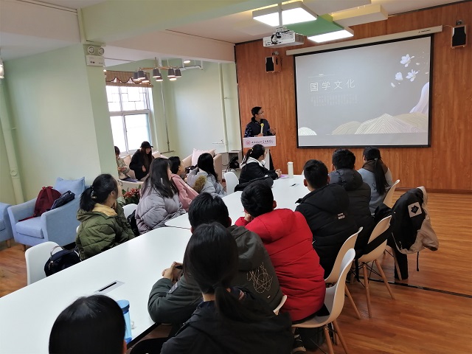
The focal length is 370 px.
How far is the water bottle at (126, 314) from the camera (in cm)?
152.7
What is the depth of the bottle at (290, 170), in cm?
495.5
